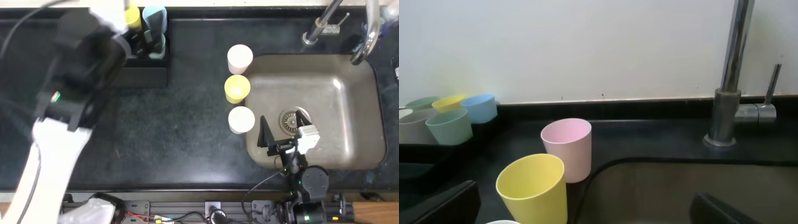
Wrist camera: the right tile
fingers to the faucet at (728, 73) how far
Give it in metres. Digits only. 0.346
